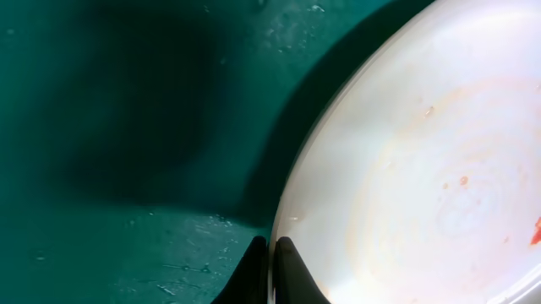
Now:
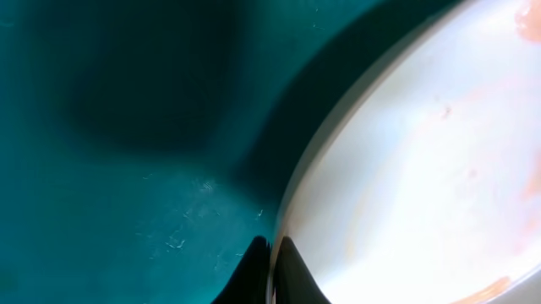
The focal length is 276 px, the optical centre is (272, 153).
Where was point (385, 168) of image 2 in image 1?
[431, 209]
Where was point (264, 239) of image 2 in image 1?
on the gripper
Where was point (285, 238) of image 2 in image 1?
on the gripper
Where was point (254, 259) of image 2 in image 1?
on the gripper
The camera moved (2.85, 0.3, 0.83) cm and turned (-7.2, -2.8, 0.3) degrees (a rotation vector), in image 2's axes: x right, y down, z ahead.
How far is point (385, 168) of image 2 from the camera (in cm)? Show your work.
In image 1: (431, 209)
Lens distortion: small
With the camera's turn undone = (431, 209) rotated by (7.2, 2.8, -0.3) degrees = (447, 174)
Shift in x = 447 - 385 = 62 px
Pixels from centre = 447 - 272 = 175 px
Depth = (focal length * move right - pixels from centre * move ahead) / shift = (276 * 2.85 - 175 * 0.83) / 62 = (786.6 - 145.25) / 62 = 641.35 / 62 = 10.3 cm
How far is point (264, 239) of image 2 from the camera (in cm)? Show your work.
In image 1: it moves with the camera, so can't triangulate
Estimated depth ≈ 9.2 cm
